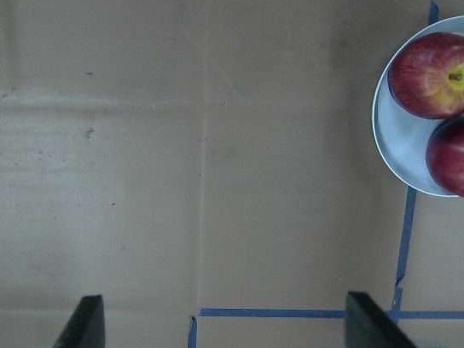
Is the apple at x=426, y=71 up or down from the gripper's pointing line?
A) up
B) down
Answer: A
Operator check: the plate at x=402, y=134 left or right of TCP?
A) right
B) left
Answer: A
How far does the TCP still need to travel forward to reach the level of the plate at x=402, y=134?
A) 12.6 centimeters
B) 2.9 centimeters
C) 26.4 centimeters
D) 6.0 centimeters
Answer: C
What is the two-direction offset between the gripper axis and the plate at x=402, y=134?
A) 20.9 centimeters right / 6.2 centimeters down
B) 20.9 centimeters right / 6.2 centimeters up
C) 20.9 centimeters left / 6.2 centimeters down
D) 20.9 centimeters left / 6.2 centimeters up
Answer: B
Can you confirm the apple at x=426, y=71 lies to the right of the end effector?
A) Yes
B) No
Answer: A
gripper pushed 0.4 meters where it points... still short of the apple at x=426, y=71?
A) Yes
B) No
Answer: B
